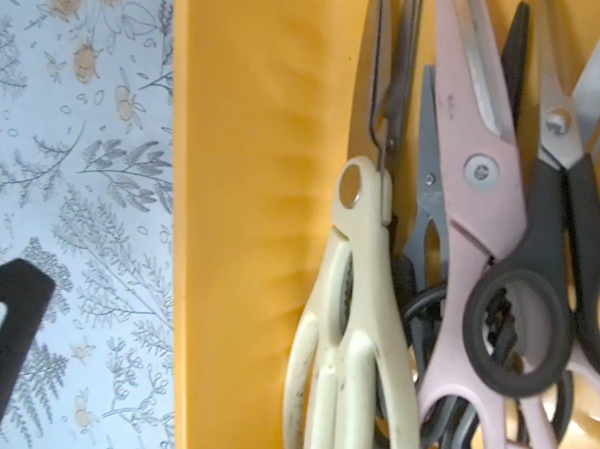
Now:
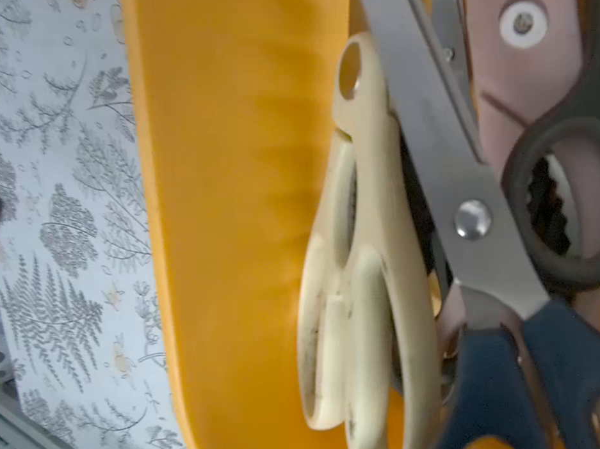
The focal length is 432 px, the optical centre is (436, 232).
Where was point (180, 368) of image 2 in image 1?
[188, 434]
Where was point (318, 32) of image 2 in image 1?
[321, 141]
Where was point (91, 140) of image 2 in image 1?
[78, 201]
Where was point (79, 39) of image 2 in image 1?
[78, 109]
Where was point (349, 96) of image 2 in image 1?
[348, 205]
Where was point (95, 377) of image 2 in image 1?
[49, 432]
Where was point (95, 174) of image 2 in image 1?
[77, 232]
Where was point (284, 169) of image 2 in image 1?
[284, 255]
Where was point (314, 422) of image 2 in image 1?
out of view
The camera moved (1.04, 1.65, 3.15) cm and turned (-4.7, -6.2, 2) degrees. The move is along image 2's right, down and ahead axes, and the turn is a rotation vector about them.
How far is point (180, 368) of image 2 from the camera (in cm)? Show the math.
Same point in image 1: (188, 434)
Lens distortion: small, but non-square pixels can throw off triangulation
Depth by eye ≈ 12.8 cm
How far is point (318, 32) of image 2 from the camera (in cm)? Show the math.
Same point in image 1: (321, 141)
Lens distortion: small, but non-square pixels can throw off triangulation
Depth by eye ≈ 15.1 cm
